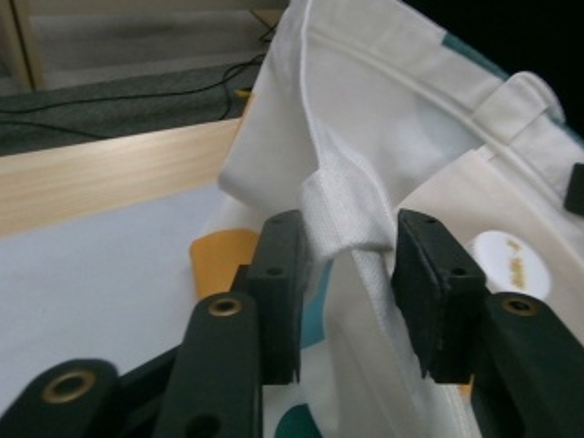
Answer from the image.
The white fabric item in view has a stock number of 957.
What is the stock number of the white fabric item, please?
It is 957.
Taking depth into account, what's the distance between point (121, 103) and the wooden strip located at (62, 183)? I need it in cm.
121.6 centimeters.
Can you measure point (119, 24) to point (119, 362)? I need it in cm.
183.4 centimeters.
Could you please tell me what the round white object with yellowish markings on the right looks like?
It looks like a round white badge or button with yellowish markings on it.
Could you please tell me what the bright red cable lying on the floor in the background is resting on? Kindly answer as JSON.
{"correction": "The cable in the background is black, not bright red", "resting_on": "a dark grey floor surface"}
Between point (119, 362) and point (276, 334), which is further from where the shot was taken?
Point (119, 362).
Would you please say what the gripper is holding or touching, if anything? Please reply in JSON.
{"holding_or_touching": "a white fabric strap, which appears to be part of a bag"}
